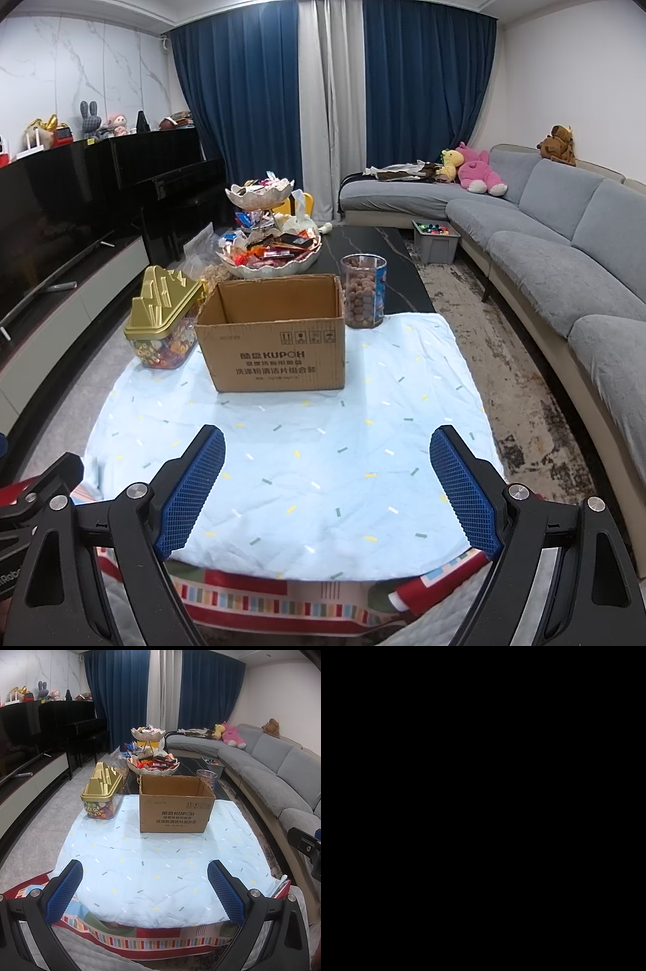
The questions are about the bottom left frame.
What's the camera depth reading for the gold lid at (102,793) in centimetres? Roughly is fine.
=> 50
What's the camera depth reading for the open brown cardboard box at (175,804) in centimetres? Roughly is fine.
=> 45
What's the camera depth reading for the light blue cloth at (159,860) in centimetres? Roughly is fine.
=> 43
What's the camera depth reading for pixel (143,687) in centimetres? Roughly is fine.
=> 204
What's the camera depth reading for pixel (99,778) in centimetres? Roughly is fine.
=> 51
